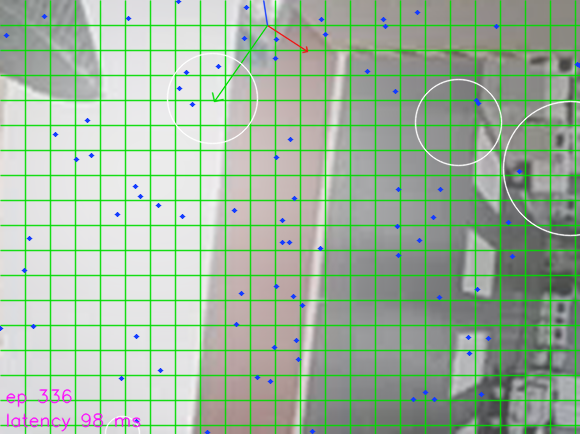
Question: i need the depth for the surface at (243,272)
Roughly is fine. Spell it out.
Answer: two hundred sixty-four centimetres

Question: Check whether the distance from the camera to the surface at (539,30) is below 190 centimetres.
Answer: no

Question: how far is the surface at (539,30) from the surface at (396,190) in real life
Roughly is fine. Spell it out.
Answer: one hundred eighty-three centimetres

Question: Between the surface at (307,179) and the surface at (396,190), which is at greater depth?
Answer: the surface at (396,190)

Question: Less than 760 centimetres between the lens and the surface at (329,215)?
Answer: yes

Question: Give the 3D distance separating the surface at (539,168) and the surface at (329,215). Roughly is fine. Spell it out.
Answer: six hundred fifty-two centimetres

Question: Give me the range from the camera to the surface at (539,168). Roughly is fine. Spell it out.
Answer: nine hundred fifteen centimetres

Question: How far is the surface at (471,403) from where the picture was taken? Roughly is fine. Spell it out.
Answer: seven hundred fifty-six centimetres

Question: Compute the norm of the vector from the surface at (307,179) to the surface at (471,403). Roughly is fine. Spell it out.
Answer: five hundred twenty-two centimetres

